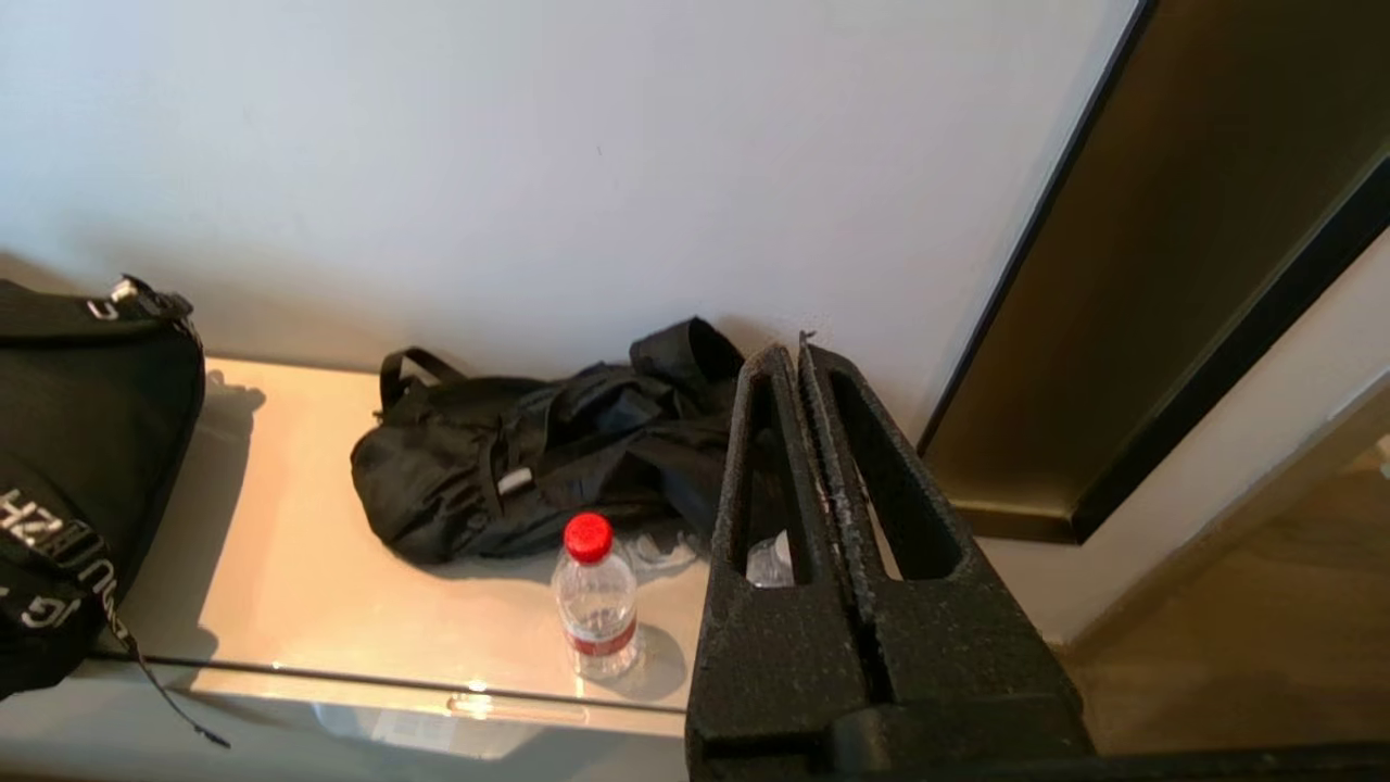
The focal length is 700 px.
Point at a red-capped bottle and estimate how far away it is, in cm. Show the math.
Location: (595, 582)
Endpoints: (558, 606), (636, 585)
Span in the image = √((636 - 558)² + (606 - 585)²) = 81 px
True span ≈ 6.1 cm
Depth = focal length × true span / span in the image = 700 × 6.1 / 81 = 52.7 cm
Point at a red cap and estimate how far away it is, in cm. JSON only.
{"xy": [586, 530], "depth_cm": 49.8}
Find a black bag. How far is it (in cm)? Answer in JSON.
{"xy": [494, 454], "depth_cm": 72.1}
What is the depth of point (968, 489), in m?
1.084
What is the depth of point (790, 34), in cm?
55.1
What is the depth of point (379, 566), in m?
0.720
